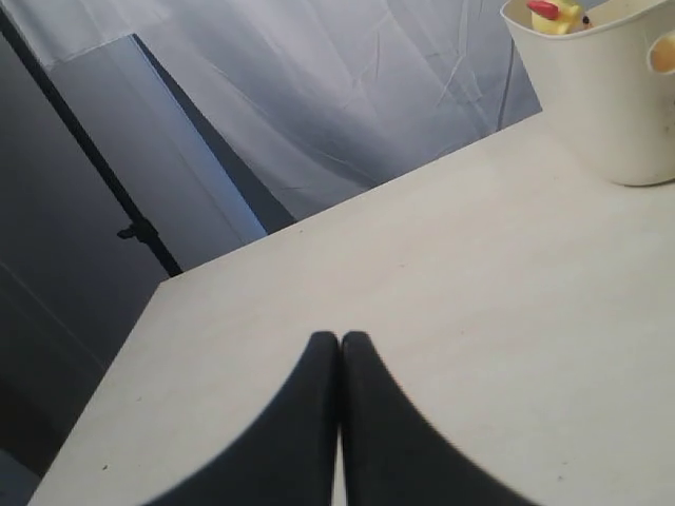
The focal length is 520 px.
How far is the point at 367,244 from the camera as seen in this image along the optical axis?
58.0 cm

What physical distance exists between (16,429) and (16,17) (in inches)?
47.67

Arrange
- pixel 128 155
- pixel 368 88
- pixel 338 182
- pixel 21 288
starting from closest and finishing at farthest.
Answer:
pixel 368 88 < pixel 338 182 < pixel 128 155 < pixel 21 288

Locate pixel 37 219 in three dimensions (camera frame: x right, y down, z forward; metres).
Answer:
(-0.678, -0.021, 1.191)

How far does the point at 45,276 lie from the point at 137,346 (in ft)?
2.624

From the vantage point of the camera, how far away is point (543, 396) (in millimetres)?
318

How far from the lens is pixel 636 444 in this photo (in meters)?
0.269

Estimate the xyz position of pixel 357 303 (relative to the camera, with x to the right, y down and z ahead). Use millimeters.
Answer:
(20, 71, 495)

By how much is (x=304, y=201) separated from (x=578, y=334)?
72.2 centimetres

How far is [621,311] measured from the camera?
34.3 cm

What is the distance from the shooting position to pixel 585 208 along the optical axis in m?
0.449

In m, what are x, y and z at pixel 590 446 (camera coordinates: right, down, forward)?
(0.136, 0.116, 0.280)

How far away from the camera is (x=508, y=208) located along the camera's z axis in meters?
0.505

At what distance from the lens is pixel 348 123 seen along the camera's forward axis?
86.8 cm

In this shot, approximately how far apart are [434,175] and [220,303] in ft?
1.001

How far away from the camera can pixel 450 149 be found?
85.9cm

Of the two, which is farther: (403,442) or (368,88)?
(368,88)

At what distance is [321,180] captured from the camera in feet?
3.193

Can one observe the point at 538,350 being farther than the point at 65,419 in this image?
No

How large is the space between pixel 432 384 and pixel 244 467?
321mm

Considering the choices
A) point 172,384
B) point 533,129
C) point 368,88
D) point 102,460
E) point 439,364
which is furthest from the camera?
point 368,88

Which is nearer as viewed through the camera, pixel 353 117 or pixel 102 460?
pixel 102 460

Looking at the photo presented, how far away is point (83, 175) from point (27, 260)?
0.331m
